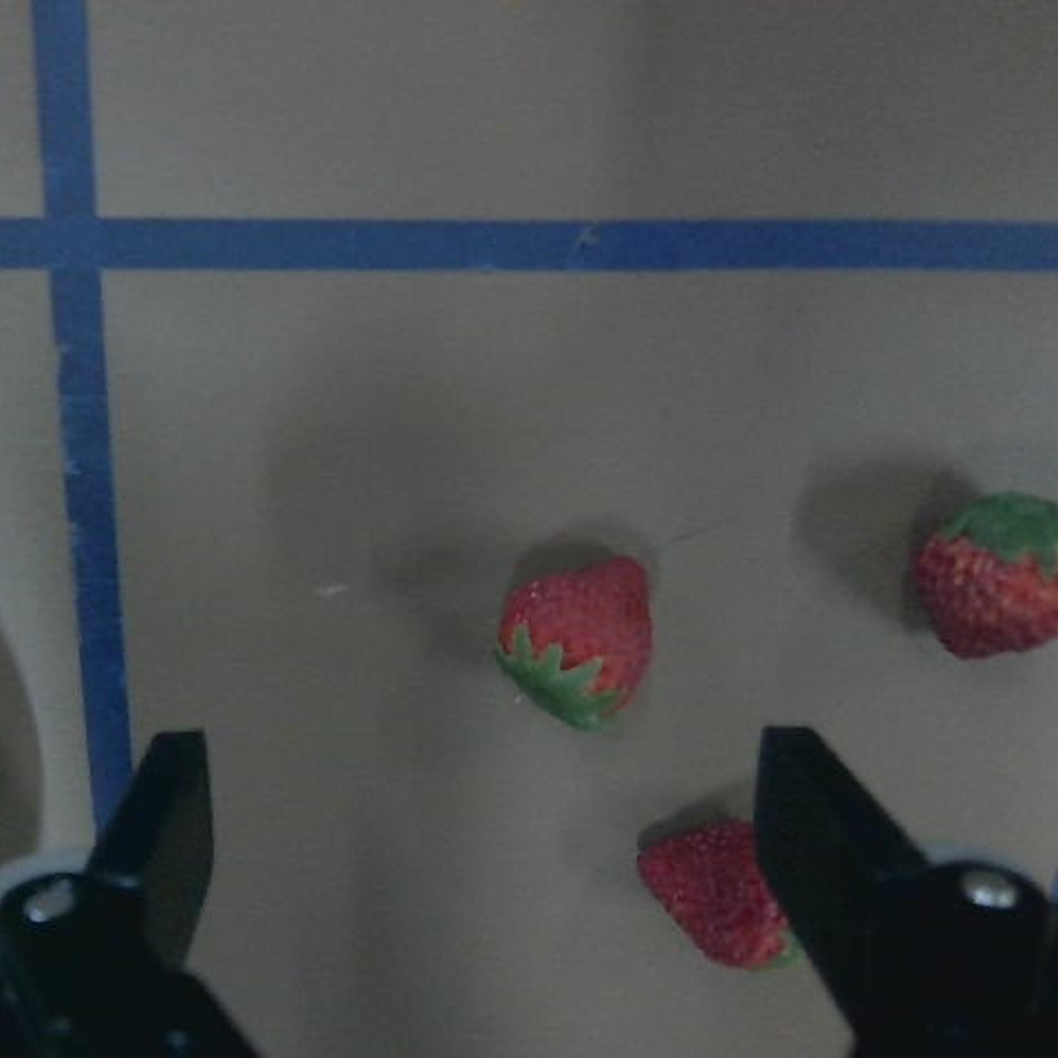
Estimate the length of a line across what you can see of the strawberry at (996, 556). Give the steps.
Real size ≈ 3.0 cm
Edge pixels: (970, 504), (1039, 642)
Apparent size = √((1039 - 970)² + (642 - 504)²) = 154 px
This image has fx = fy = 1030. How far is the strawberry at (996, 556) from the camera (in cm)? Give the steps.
Distance from the camera = focal length × real size / apparent size = 1030 × 3.0 / 154 = 20.1 cm
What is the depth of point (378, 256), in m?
0.20
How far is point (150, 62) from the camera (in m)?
0.19
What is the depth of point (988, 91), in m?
0.20
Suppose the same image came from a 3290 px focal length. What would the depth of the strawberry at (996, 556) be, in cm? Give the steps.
Distance from the camera = focal length × real size / apparent size = 3290 × 3.0 / 154 = 64.1 cm
